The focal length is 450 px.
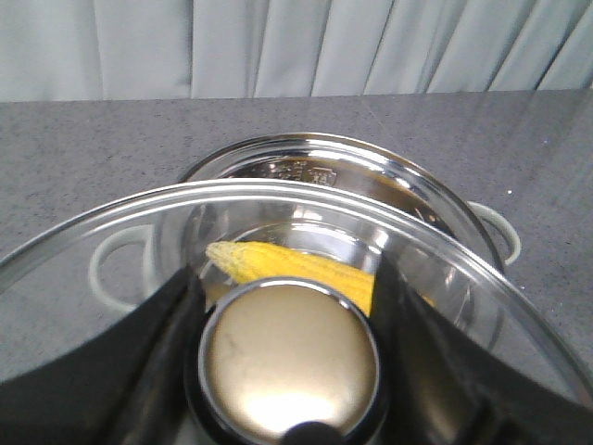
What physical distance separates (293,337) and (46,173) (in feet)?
1.59

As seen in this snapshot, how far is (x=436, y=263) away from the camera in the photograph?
0.19 meters

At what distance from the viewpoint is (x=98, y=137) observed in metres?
0.56

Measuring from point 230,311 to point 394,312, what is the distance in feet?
0.12

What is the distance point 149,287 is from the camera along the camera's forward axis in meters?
0.22

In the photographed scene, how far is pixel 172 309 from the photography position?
0.10 m

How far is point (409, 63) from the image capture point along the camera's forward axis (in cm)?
74.8

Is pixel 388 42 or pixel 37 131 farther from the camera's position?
pixel 388 42

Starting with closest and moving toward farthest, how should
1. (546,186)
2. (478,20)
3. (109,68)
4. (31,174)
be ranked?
1. (31,174)
2. (109,68)
3. (546,186)
4. (478,20)

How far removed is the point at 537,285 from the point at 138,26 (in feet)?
1.81

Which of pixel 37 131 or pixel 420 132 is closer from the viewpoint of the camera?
pixel 37 131

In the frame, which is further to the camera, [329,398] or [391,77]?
[391,77]

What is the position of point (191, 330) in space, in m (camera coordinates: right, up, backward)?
(-0.024, -0.029, -0.103)

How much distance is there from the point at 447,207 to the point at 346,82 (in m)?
0.43

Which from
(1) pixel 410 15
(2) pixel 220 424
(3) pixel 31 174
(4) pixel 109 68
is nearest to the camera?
(2) pixel 220 424

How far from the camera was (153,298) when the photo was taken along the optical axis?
0.10 m

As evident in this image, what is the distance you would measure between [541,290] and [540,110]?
0.46m

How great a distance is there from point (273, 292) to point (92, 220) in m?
0.09

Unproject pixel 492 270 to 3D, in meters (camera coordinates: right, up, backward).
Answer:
(0.074, -0.026, -0.172)

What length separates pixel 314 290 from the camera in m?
0.11

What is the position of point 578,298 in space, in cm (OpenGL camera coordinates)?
(29.8, -10.2, -48.6)

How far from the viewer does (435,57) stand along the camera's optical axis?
757 mm

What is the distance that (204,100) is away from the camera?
66.4 cm
